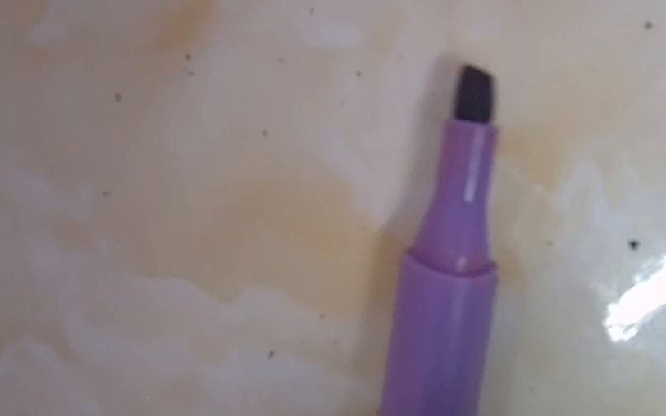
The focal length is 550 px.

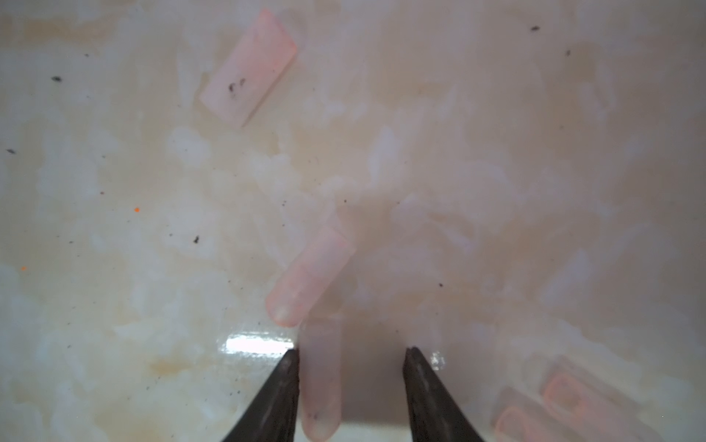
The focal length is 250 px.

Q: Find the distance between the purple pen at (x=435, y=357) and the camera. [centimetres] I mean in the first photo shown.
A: 8.1 cm
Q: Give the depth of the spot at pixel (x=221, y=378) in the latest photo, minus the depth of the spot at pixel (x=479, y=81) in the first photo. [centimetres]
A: 2.1 cm
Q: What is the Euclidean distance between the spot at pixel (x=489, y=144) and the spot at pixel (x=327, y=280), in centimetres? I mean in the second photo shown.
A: 7.9 cm
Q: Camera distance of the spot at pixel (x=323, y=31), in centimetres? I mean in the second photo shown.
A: 9.3 cm
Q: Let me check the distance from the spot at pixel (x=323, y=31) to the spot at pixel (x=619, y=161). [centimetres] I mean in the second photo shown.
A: 11.9 cm
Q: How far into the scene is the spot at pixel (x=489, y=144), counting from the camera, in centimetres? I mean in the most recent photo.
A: 9.3 cm
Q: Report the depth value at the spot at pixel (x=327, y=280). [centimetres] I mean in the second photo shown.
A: 9.8 cm
